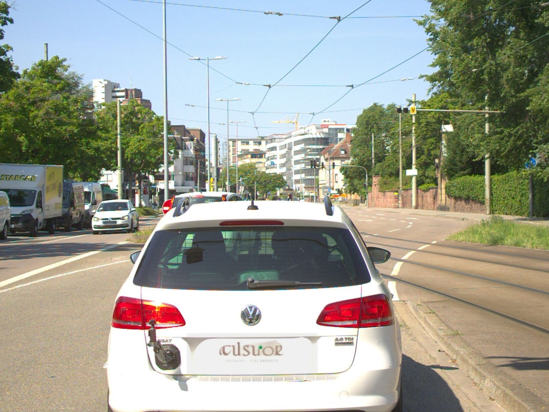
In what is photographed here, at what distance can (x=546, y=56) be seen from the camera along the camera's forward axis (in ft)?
161

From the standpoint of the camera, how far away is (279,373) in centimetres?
604

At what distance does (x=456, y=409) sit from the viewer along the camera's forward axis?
8306 mm

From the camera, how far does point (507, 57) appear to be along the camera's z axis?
51.4 meters

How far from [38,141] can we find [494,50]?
872 inches

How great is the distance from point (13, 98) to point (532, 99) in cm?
2176

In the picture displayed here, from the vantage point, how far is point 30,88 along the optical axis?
2313 inches

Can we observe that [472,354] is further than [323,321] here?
Yes

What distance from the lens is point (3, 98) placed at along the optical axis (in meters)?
48.8

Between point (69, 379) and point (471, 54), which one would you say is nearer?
point (69, 379)

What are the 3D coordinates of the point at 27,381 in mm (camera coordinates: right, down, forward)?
(-2036, 1432, 9692)

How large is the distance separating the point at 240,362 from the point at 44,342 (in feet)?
22.0

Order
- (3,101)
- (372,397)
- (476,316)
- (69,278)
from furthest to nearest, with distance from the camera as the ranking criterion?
(3,101) > (69,278) > (476,316) > (372,397)

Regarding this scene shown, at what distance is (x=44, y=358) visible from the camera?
36.3 ft

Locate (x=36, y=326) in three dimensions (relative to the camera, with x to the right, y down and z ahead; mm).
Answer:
(-2784, 1399, 13777)

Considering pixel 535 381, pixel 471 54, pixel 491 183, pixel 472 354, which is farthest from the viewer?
pixel 491 183

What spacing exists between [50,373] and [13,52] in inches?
1585

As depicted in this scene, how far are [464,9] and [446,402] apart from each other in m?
44.6

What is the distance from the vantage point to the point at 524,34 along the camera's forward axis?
170ft

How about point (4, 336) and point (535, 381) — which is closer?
point (535, 381)

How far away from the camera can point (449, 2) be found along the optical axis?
52.4 meters

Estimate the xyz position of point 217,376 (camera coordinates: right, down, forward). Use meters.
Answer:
(-0.30, 0.88, 6.11)

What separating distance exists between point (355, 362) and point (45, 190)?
46.9 meters
